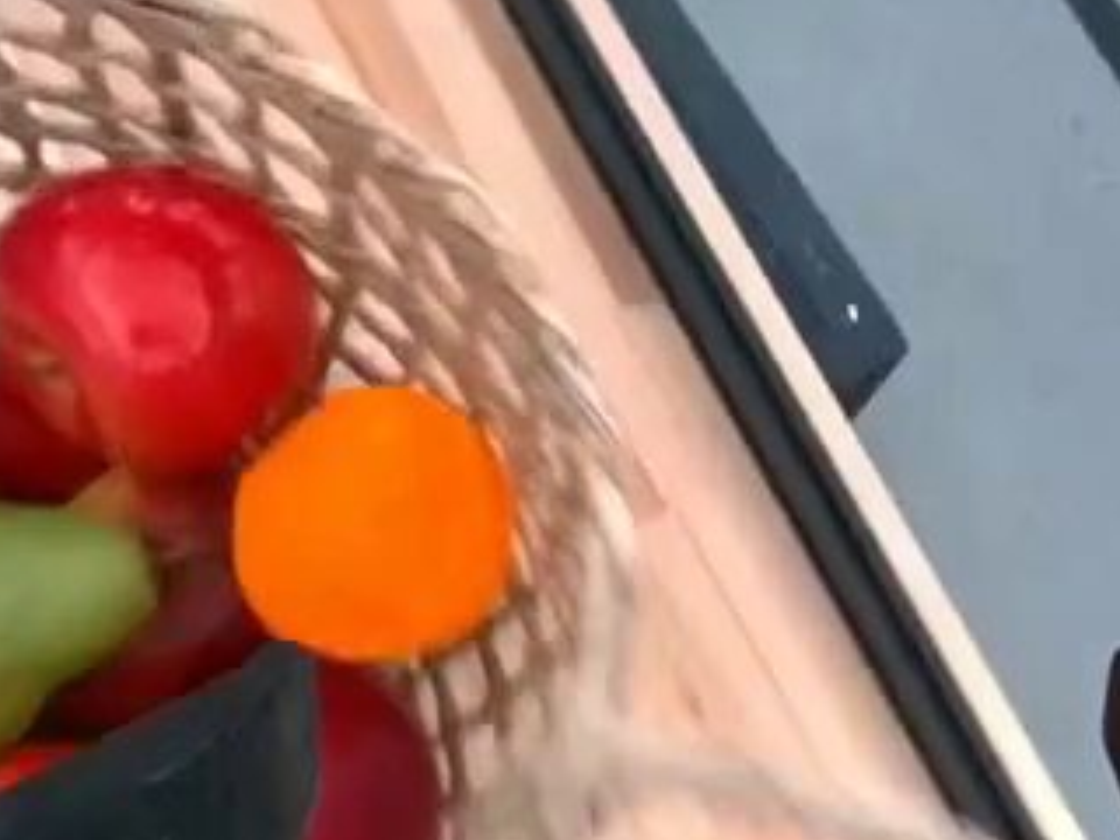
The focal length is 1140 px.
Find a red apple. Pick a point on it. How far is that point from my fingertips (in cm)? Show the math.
Where the fingertips would meet: pixel (732, 684), depth: about 10.9 cm
Red apple: pixel (152, 313), depth: about 27.3 cm
Forward = object depth - fingertip depth = 27.3 - 10.9 = 16.4 cm
Right of the fingertips: about -12.4 cm
Down from the fingertips: about -6.1 cm
Total distance = sqrt(forward^2 + right^2 + down^2) = sqrt(16.4^2 + (-12.4)^2 + (-6.1)^2) = 21.4 cm
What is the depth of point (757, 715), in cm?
41.8
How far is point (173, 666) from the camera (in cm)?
28.1
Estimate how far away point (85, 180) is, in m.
0.279
